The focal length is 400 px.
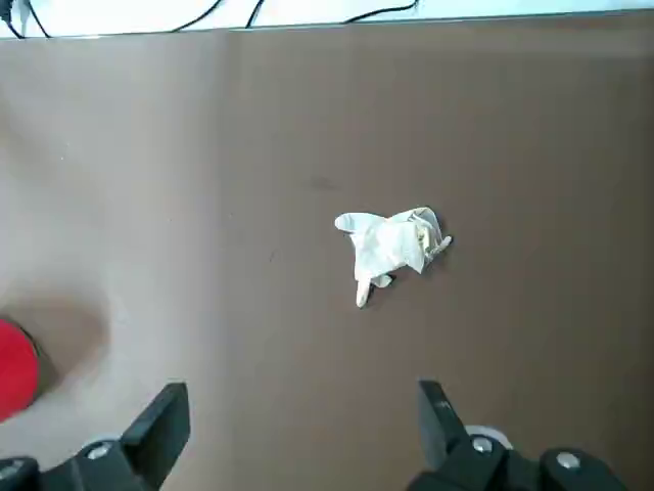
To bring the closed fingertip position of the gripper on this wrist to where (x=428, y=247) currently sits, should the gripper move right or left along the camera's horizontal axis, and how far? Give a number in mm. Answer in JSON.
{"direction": "right", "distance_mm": 171}

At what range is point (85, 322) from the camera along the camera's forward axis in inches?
26.56

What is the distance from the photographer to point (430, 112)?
0.658 metres

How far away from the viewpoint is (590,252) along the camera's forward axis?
661mm

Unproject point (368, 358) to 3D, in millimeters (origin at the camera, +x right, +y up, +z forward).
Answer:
(68, -189, 671)

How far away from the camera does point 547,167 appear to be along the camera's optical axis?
0.658 metres

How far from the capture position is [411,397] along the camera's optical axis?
26.44 inches

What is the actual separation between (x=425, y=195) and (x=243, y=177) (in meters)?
0.306

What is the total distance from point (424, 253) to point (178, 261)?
412 mm

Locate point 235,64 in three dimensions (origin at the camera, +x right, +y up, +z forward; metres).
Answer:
(-0.155, 0.305, 0.660)

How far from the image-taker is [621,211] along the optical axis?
0.658 metres

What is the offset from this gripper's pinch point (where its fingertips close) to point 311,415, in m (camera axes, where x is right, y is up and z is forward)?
(-0.021, -0.233, 0.519)

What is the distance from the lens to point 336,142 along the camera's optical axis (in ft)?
2.169

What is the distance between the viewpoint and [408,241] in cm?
64.0

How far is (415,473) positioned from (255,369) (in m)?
0.326

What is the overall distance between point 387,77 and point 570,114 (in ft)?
1.021

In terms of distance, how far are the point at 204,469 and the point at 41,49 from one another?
76.6cm

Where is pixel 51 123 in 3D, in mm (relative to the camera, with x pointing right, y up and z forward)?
(-469, 210, 665)

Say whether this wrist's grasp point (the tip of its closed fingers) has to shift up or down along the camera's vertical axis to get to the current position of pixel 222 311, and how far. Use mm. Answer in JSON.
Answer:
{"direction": "down", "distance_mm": 54}

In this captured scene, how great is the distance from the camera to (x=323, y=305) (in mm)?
669

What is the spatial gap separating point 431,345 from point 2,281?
742 mm

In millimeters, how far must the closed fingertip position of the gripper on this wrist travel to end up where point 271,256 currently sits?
521
